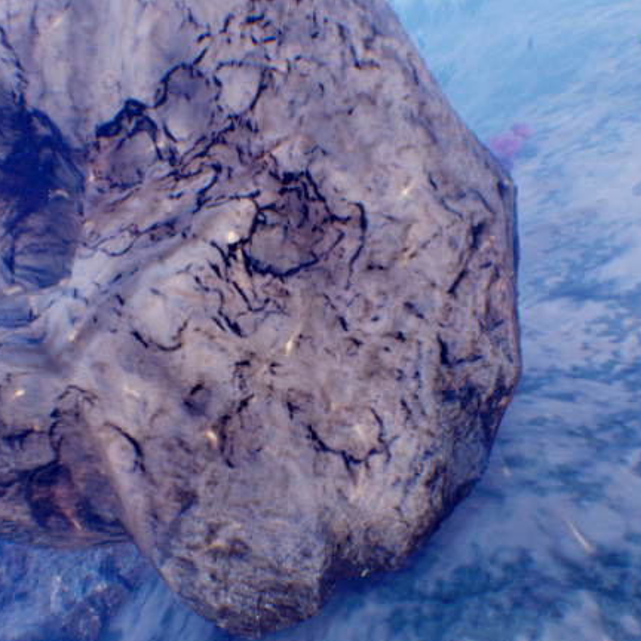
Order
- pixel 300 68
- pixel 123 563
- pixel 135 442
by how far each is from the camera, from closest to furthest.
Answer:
pixel 135 442, pixel 300 68, pixel 123 563

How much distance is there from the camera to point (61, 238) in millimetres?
5164

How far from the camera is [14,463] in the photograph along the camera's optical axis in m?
3.66

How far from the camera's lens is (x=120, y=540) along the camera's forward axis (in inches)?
166

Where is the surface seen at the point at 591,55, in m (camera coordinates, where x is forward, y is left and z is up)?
(13.99, -6.99, 6.83)

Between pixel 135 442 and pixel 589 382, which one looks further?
pixel 589 382

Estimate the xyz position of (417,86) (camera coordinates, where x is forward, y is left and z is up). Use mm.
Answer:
(3893, -710, 1746)

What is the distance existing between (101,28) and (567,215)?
7.92m

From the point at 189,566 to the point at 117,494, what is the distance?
91cm

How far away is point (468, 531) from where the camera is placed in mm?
3793

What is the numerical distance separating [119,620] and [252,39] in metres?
6.21

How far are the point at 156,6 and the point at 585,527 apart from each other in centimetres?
511

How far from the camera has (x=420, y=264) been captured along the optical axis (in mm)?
3635

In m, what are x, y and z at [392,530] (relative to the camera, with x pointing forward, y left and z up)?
(3.55, -0.54, -1.61)

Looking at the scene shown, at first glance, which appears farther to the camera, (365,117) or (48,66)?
(48,66)

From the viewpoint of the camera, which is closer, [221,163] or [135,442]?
[135,442]

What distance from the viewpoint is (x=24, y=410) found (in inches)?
135

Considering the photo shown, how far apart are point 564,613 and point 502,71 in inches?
655

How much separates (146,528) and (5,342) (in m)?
1.92

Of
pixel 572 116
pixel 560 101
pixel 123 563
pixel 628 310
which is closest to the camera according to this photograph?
pixel 123 563

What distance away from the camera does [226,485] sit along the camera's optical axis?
3.41 m

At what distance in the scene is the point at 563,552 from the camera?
3549 millimetres

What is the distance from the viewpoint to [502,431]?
4.82 meters
